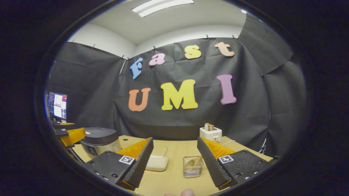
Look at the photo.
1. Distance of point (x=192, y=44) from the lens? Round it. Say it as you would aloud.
eighty-nine centimetres
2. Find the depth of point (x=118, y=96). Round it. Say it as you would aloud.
one hundred seven centimetres
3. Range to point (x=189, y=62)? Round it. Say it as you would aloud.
eighty-five centimetres
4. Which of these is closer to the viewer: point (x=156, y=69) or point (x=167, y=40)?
point (x=156, y=69)
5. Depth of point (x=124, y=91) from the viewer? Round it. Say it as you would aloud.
one hundred seven centimetres
